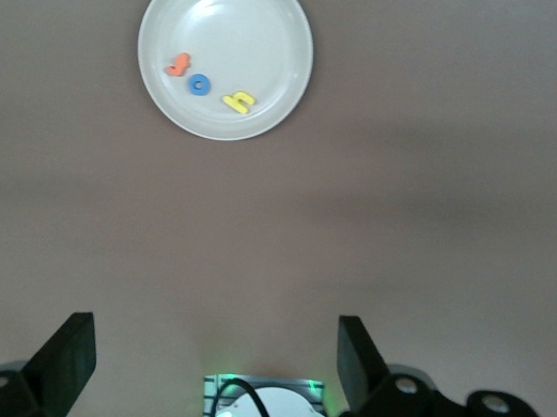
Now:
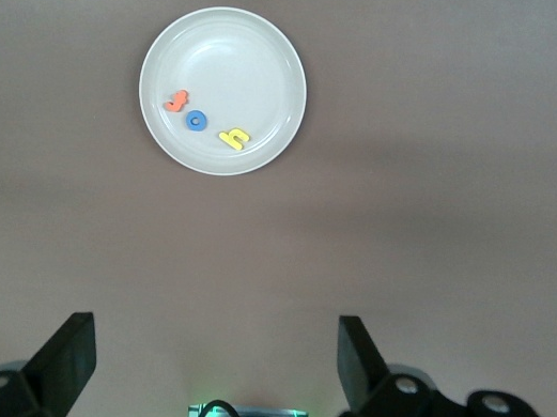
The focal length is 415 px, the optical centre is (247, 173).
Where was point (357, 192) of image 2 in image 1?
[369, 156]
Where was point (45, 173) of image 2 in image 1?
[49, 145]
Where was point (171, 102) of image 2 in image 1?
[172, 66]
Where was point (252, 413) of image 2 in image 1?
[268, 383]
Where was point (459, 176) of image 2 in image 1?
[477, 136]
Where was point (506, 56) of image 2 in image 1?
[528, 2]
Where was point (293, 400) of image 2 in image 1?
[309, 370]
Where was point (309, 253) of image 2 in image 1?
[321, 221]
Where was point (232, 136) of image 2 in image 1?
[237, 99]
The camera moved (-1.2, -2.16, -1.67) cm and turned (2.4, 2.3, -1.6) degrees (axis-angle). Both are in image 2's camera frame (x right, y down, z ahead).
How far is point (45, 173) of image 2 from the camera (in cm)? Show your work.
In image 1: (49, 145)
Lens distortion: small
With the camera's turn undone = (49, 145) rotated by (-2.4, -2.3, 1.6) degrees = (29, 156)
Disparity in y = 156 - 173 = -17 px
Pixels from centre = 156 - 173 = -17 px
Depth = (focal length · move down - pixels from centre · move ahead) / disparity = (415 · (-2.16) - (-17) · (-1.67)) / (-17) = (-896.4 - 28.39) / (-17) = -924.79 / (-17) = 54.4 cm
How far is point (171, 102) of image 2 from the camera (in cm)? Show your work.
In image 1: (172, 66)
Lens distortion: small
With the camera's turn undone = (172, 66) rotated by (-2.4, -2.3, 1.6) degrees = (158, 81)
Disparity in y = 81 - 102 = -21 px
Pixels from centre = 81 - 173 = -92 px
Depth = (focal length · move down - pixels from centre · move ahead) / disparity = (415 · (-2.16) - (-92) · (-1.67)) / (-21) = (-896.4 - 153.64) / (-21) = -1050.04 / (-21) = 50.0 cm
